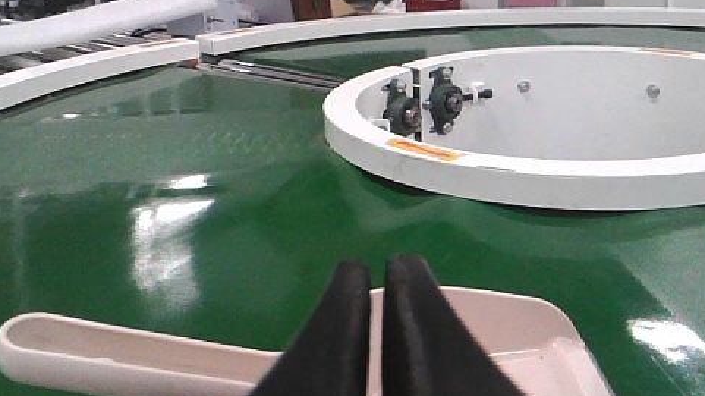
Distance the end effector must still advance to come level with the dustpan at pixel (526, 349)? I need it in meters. 0.245 m
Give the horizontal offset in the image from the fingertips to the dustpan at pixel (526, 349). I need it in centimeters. right: 9.5 cm
